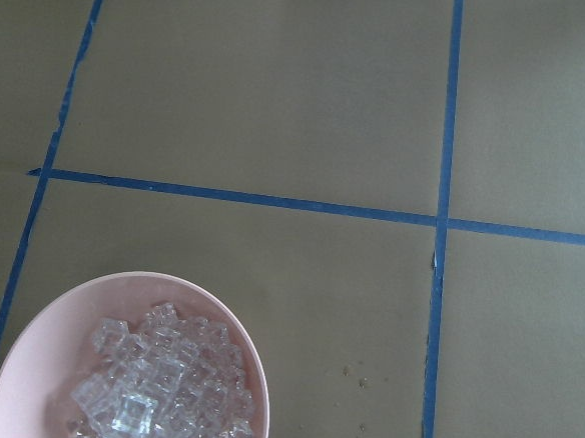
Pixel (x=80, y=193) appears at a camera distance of 47 cm.
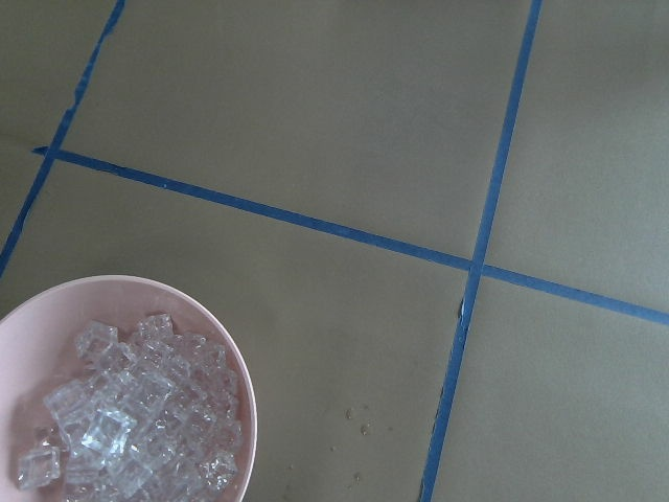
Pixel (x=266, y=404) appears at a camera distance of 40 cm.
